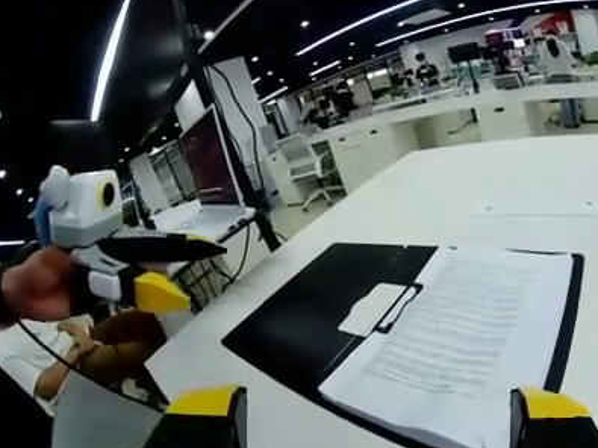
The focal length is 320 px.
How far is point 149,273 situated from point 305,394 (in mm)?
220

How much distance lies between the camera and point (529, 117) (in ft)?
6.124

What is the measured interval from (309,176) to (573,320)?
331.4cm

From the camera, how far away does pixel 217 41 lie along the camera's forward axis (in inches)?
166.66

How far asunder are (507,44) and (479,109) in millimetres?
3008

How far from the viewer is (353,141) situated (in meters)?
2.918

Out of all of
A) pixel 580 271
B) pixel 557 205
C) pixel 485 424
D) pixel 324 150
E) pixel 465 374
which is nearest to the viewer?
pixel 485 424

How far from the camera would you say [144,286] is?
231mm

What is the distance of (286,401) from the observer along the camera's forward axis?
33.3 centimetres

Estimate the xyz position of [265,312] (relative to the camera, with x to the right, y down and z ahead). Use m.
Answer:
(-0.062, 0.153, 0.548)

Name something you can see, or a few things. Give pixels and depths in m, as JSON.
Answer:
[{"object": "pages", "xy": [465, 332], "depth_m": 0.295}]

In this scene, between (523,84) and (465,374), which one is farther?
(523,84)

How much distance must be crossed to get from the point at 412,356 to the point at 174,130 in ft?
18.500

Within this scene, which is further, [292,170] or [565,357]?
[292,170]

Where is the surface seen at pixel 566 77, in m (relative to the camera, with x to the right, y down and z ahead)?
(3.305, -2.094, 2.776)

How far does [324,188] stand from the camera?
3.715 metres

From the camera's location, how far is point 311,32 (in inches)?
193.02

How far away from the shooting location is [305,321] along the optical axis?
1.540 feet
